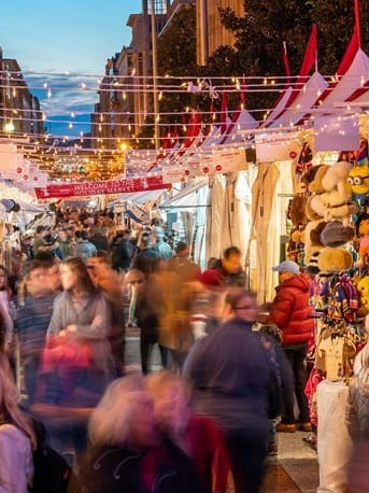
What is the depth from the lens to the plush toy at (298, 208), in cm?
1115.6
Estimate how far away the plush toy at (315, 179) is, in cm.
1025.0
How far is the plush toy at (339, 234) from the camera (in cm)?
931.2
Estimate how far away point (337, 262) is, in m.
9.141
